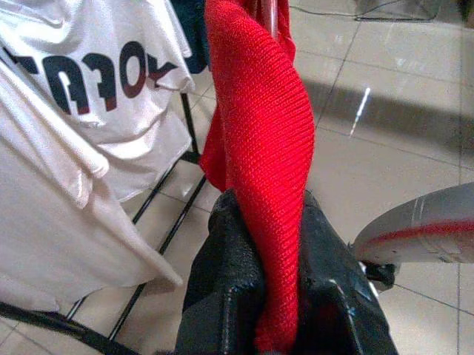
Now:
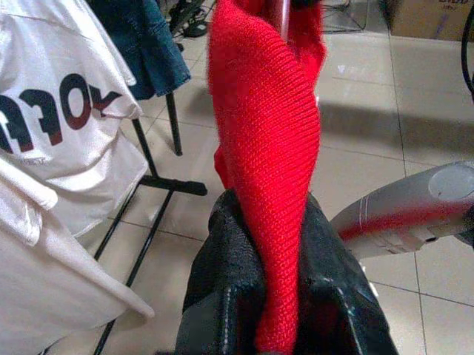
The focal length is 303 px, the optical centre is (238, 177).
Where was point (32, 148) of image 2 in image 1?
[88, 111]
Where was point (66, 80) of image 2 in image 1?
[126, 48]
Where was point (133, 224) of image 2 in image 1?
[171, 197]
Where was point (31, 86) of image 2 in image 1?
[94, 50]
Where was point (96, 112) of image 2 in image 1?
[150, 82]
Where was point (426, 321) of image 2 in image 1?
[462, 339]
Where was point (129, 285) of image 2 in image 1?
[161, 252]
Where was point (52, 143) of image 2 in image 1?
[107, 109]
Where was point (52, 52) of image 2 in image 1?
[117, 18]
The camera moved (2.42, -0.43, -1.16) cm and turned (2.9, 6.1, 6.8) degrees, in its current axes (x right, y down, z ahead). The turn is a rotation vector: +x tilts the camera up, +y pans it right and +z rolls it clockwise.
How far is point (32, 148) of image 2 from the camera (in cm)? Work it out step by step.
In image 1: (88, 111)
Lens distortion: small
Corrected for the turn = (88, 111) rotated by (-2.9, -6.1, -6.8) degrees = (41, 144)
Disparity in x = 41 − 32 = 9 px, too small to triangulate
Depth ≈ 53.2 cm
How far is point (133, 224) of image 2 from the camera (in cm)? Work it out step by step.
In image 1: (171, 197)
Lens distortion: small
Corrected for the turn = (171, 197) rotated by (-2.9, -6.1, -6.8) degrees = (140, 223)
Disparity in x = 140 − 133 = 7 px, too small to triangulate
Depth ≈ 102.9 cm
